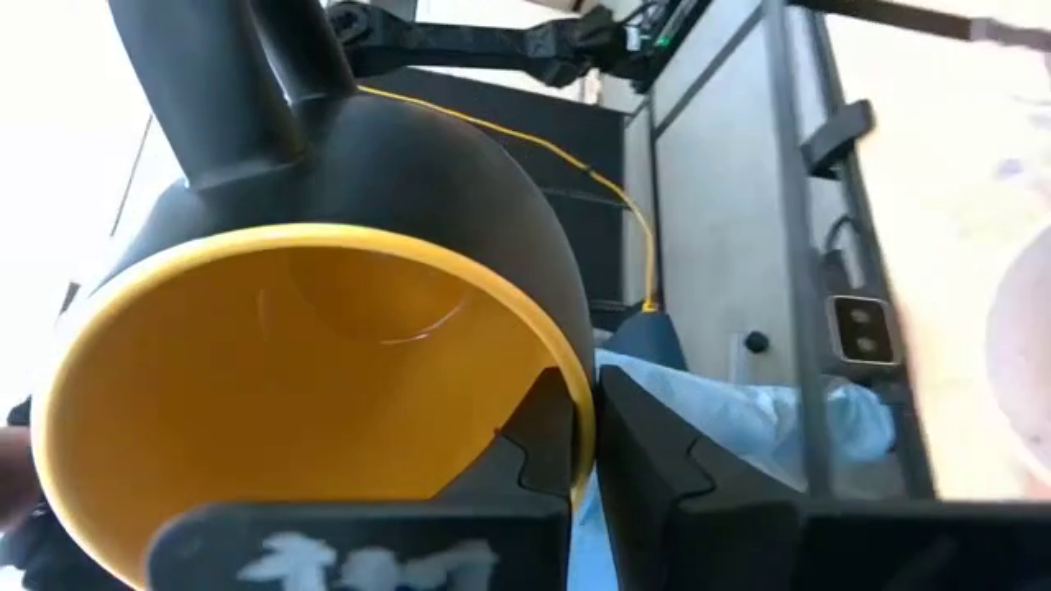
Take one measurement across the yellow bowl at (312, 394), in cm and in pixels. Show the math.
True size ≈ 8.2 cm
Edges: (37, 458), (529, 299)
Size in the image = √((529 - 37)² + (458 - 299)²) = 517 px
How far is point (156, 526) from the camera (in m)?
0.106
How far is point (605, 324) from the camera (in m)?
2.093
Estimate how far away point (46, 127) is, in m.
2.183
